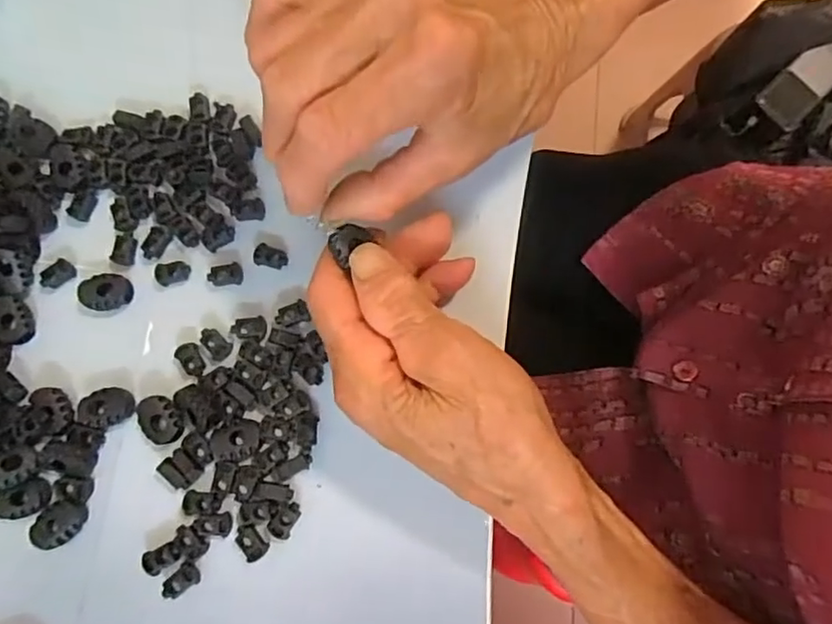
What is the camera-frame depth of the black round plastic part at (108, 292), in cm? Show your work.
Edges: (76, 292), (134, 292)
Physical size across the line of sight ≈ 2.6 cm
Size in pixels = 134 - 76 = 58 px
Focal length ≈ 610 px
Depth = focal length * physical size / size in pixels = 610 * 2.6 / 58 = 27.3 cm
